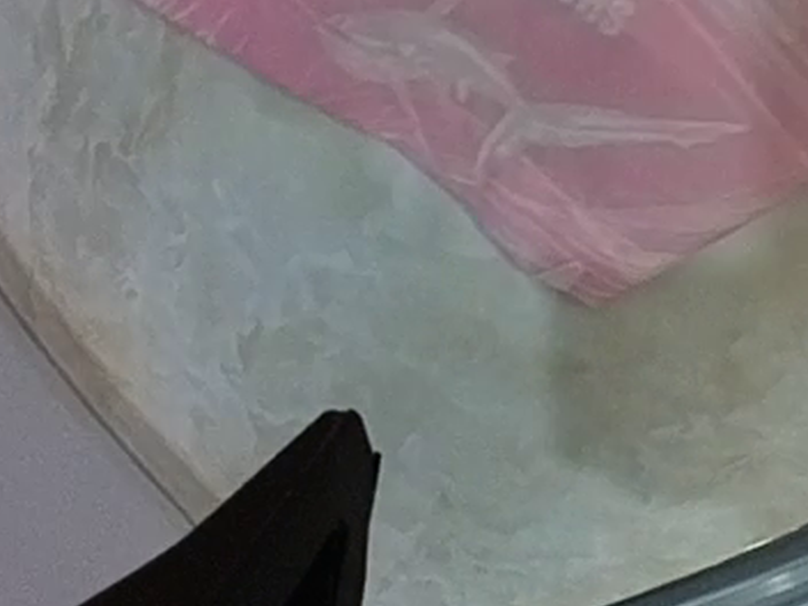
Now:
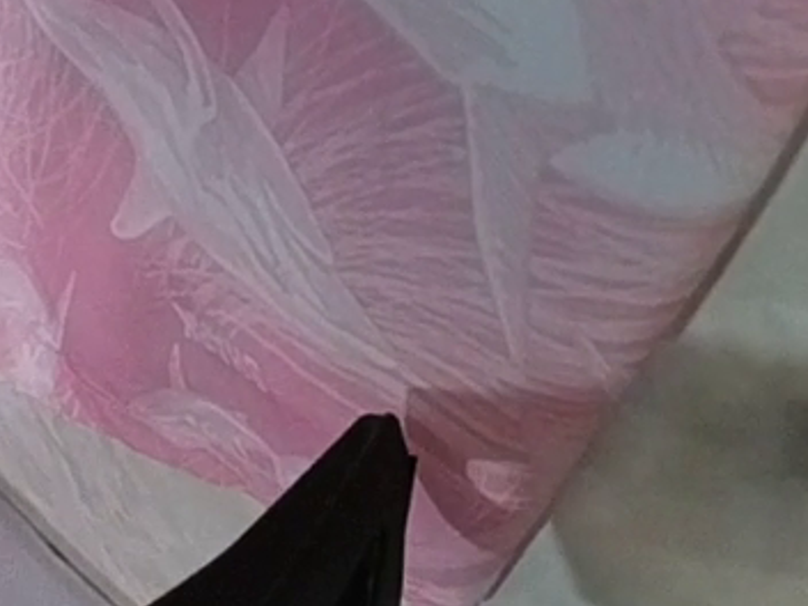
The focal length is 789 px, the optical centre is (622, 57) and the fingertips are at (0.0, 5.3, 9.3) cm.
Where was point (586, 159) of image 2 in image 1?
out of view
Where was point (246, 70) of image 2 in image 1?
out of view
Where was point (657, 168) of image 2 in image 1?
out of view
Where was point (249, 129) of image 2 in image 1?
out of view
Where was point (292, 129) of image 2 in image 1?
out of view
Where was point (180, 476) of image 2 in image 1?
[287, 112]
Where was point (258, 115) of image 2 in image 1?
out of view
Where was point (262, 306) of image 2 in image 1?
out of view
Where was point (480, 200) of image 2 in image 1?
out of view
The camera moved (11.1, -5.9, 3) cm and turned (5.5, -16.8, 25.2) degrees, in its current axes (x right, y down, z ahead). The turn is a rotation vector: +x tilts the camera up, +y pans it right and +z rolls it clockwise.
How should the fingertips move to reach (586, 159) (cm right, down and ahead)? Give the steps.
Same point in image 1: out of view, so can't triangulate
Estimated depth ≈ 9.7 cm
Right of the camera = (x - centre x) × depth / focal length = (586 - 622) × 9.7 / 789 = -0.4 cm
Down from the camera = (y - centre y) × depth / focal length = (159 - 57) × 9.7 / 789 = 1.3 cm
From the fingertips = (right, down, depth) - fingertips = (-0.4, 1.3, 9.7) - (0.0, 5.3, 9.3) = (-0.4, -4.0, 0.4) cm
If I closed now, would that point be between the fingertips? no
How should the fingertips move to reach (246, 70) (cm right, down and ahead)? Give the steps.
Same point in image 1: out of view, so can't triangulate
Estimated depth ≈ 11.3 cm
Right of the camera ≈ -5.8 cm
Down from the camera ≈ 0.2 cm
From the fingertips = (right, down, depth) - fingertips = (-5.8, 0.2, 11.3) - (0.0, 5.3, 9.3) = (-5.8, -5.1, 2.0) cm
If I closed now, would that point be between the fingertips? no
